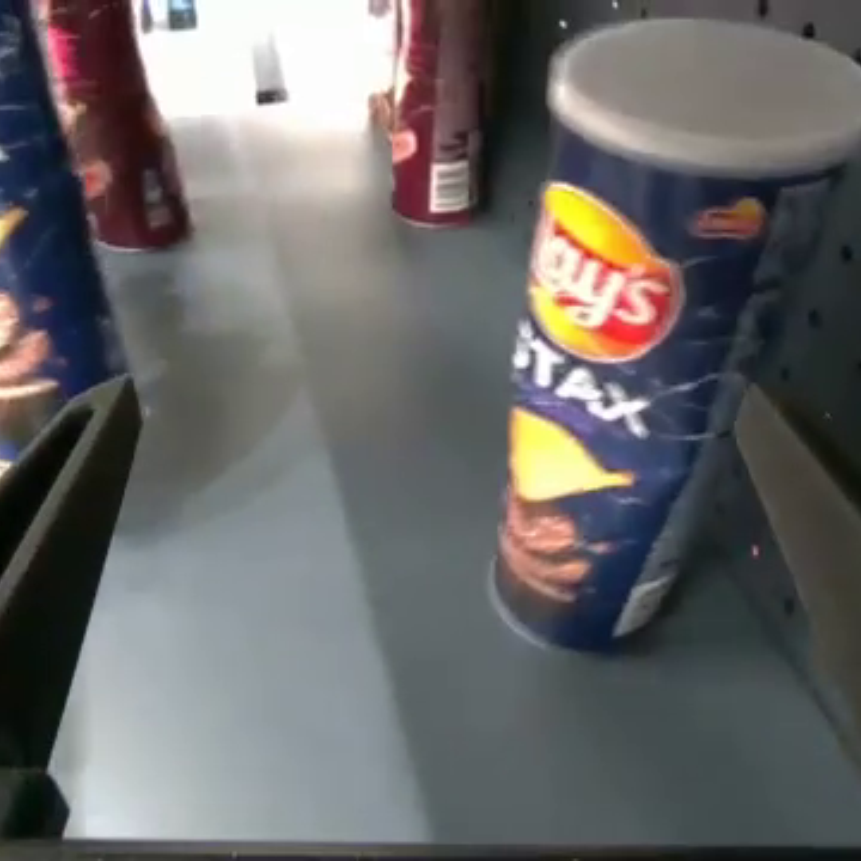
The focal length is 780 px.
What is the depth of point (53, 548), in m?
0.091
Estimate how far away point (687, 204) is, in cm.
17.1
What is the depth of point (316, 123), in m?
0.635
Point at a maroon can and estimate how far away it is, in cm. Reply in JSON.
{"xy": [443, 82], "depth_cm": 45.9}
